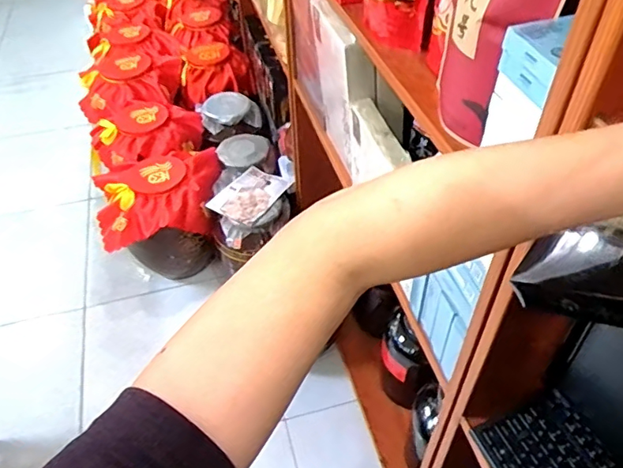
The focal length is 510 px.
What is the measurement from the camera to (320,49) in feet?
3.394

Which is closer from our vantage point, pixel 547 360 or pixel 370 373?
pixel 547 360

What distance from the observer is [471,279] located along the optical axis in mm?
645

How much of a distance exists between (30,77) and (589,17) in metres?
2.462

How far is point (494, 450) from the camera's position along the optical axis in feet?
2.262

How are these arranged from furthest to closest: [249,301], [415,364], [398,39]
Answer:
1. [415,364]
2. [398,39]
3. [249,301]

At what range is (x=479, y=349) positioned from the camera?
632 millimetres

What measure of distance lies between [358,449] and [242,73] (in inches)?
55.84

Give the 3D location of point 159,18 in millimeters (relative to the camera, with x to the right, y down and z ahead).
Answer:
(-647, -914, 2171)

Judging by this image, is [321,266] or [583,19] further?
[583,19]

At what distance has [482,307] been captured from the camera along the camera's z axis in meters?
0.594

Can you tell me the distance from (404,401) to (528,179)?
1.225m

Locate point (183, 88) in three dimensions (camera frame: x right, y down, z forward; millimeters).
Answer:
(-488, -555, 1950)

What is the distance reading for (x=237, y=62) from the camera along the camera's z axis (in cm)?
199.0

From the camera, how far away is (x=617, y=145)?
0.253m

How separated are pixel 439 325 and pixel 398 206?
53.7 cm

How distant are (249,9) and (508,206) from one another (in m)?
1.998

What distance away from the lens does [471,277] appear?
0.641 meters

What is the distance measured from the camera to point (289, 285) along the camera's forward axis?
0.274 m

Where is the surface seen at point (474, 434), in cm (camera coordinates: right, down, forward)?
(23.0, 28.2, 72.0)

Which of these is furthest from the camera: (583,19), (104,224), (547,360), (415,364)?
(104,224)

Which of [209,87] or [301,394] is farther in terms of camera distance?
[209,87]

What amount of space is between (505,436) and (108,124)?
1489mm
